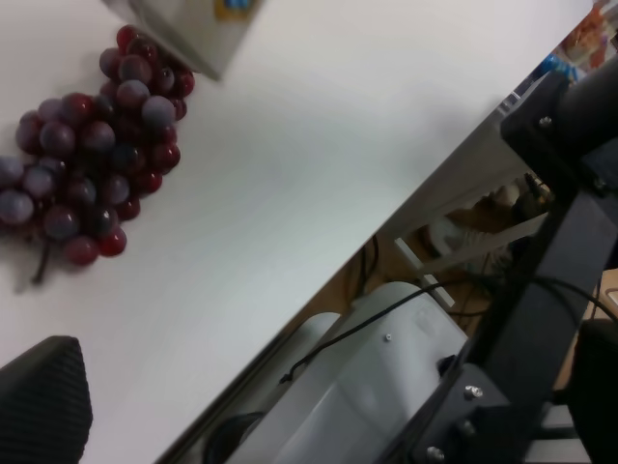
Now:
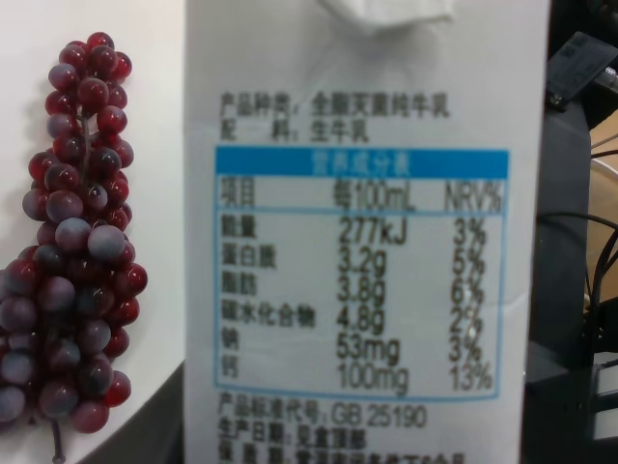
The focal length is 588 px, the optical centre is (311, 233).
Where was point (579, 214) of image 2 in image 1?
[583, 291]
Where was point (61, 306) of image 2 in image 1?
[98, 148]
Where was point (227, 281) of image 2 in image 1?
out of view
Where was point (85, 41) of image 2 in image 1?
out of view
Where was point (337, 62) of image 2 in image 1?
out of view
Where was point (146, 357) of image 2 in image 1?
[147, 236]
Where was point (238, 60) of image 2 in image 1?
out of view
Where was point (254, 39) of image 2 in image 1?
out of view
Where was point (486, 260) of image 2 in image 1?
out of view
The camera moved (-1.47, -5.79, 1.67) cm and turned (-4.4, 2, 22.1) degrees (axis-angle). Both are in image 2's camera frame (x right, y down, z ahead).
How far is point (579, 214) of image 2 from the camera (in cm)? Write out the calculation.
In image 1: (583, 291)
Lens distortion: small
Corrected for the turn = (583, 291) rotated by (4.4, -2, -22.1) degrees = (553, 145)
Parallax in y = 145 - 214 = -69 px
Pixels from centre = 145 - 233 = -88 px
Depth = (focal length * move down - pixels from centre * move ahead) / parallax = (588 * (-5.79) - (-88) * 1.67) / (-69) = (-3404.52 - (-146.96)) / (-69) = -3257.56 / (-69) = 47.2 cm
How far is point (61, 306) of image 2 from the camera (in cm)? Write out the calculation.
In image 1: (98, 148)
Lens distortion: small
Corrected for the turn = (98, 148) rotated by (4.4, -2, -22.1) degrees = (47, 194)
Parallax in y = 194 - 306 = -112 px
Pixels from centre = 194 - 233 = -39 px
Depth = (focal length * move down - pixels from centre * move ahead) / parallax = (588 * (-5.79) - (-39) * 1.67) / (-112) = (-3404.52 - (-65.13)) / (-112) = -3339.39 / (-112) = 29.8 cm
